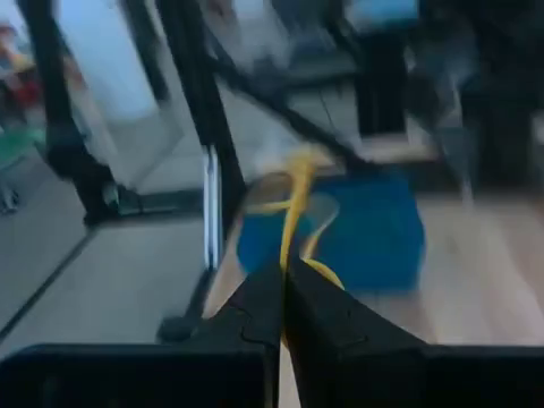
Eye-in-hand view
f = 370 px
The range from the camera to the spot at pixel (212, 129) is 480 millimeters.
Looking at the spot at pixel (77, 179) and the spot at pixel (77, 275), what sits nearer the lens is the spot at pixel (77, 179).
The distance from the camera to the spot at pixel (541, 162) is 469 millimeters.
Straight-line distance, the spot at pixel (126, 176) to the spot at pixel (77, 179): 2480 millimeters.
